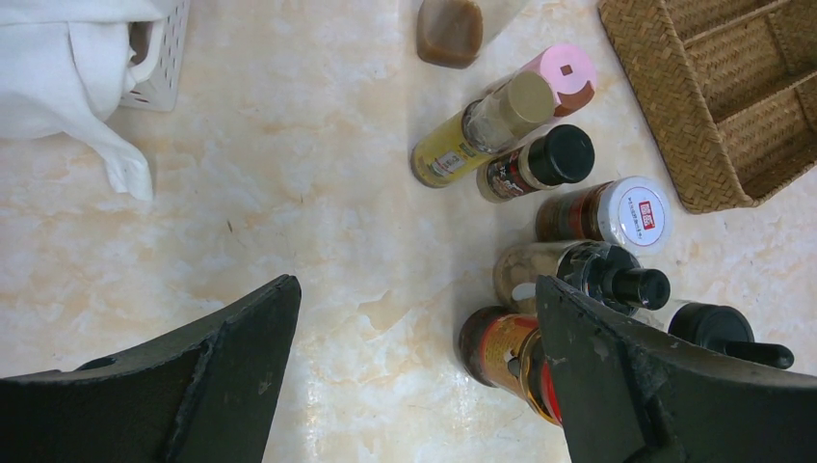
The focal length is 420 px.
### my fingertips and the pink cap at (563, 65), less than 50 cm apart? Answer yes or no.
Yes.

### The white-lidded jar at (617, 212): left or right of the hand?
Right.

### How far am I from the white basket at (154, 92), measured at the fingertips? Report lengths in cm.
22.5 cm.

### how far forward must the claw go to be level with the white-lidded jar at (617, 212)
Report lengths in cm.
12.3 cm.

